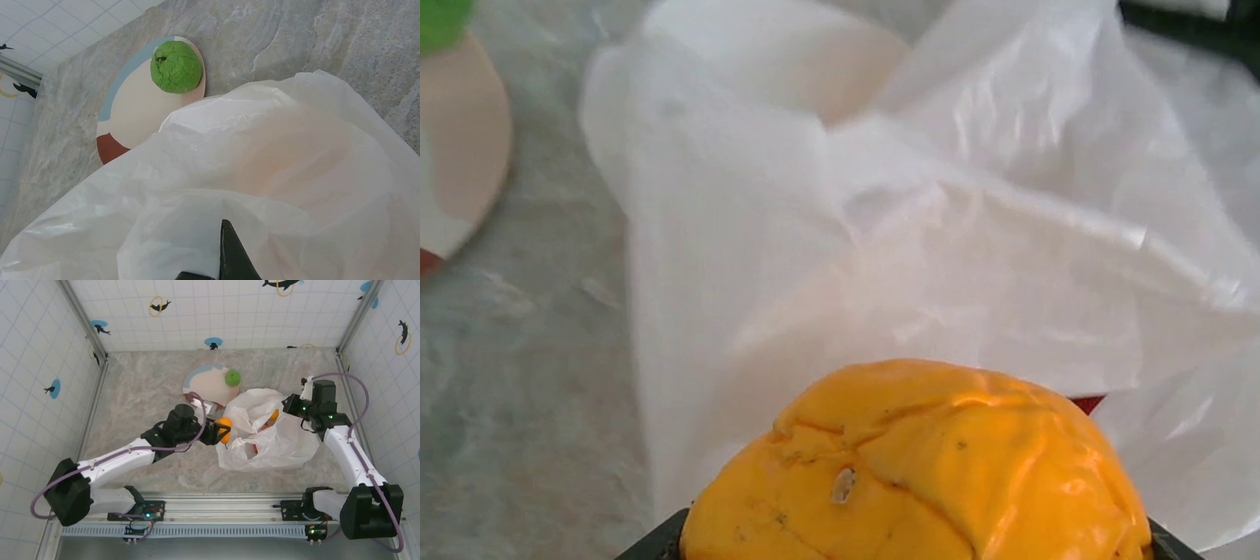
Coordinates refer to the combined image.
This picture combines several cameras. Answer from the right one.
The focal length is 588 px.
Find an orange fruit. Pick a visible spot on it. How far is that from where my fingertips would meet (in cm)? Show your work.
Where the fingertips would meet: pixel (905, 539), depth ≈ 9.6 cm
Orange fruit: pixel (913, 528), depth ≈ 7.1 cm
Ahead = object depth - fingertip depth = 7.1 - 9.6 = -2.5 cm
Right of the fingertips ≈ 0.1 cm
Down from the fingertips ≈ -1.0 cm
Total distance = √(ahead² + right² + down²) = √((-2.5)² + 0.1² + (-1.0)²) = 2.7 cm
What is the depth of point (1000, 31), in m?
0.208
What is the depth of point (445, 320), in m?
0.235
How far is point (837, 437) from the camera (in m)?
0.085
